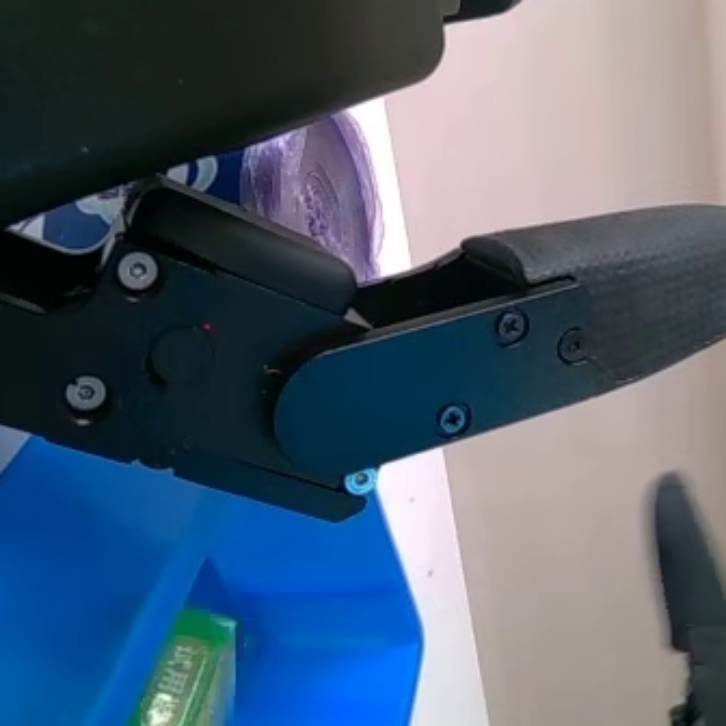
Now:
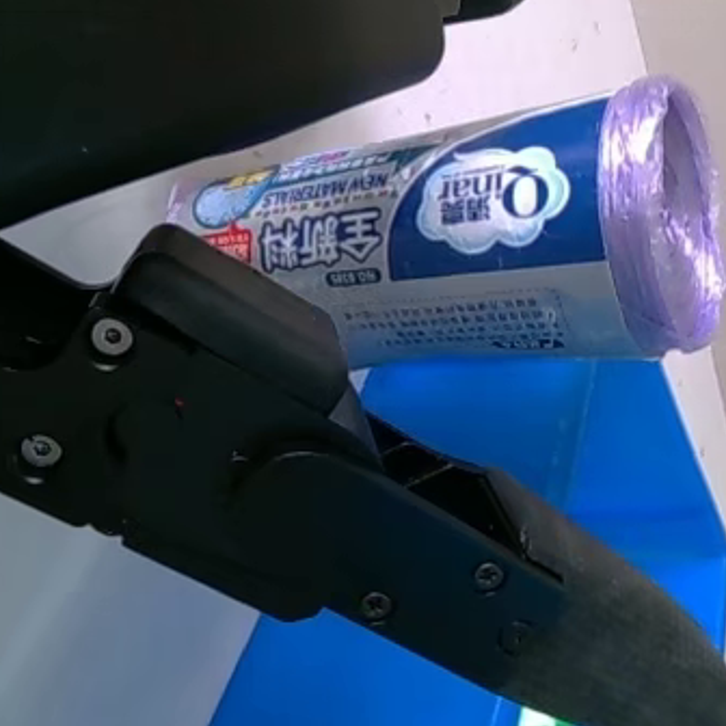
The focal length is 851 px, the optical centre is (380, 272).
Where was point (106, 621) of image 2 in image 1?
out of view
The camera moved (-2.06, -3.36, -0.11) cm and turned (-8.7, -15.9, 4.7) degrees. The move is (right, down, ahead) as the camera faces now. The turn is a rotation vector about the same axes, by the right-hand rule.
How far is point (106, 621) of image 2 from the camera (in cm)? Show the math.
Match in image 1: out of view, so can't triangulate
Depth ~ 18.4 cm
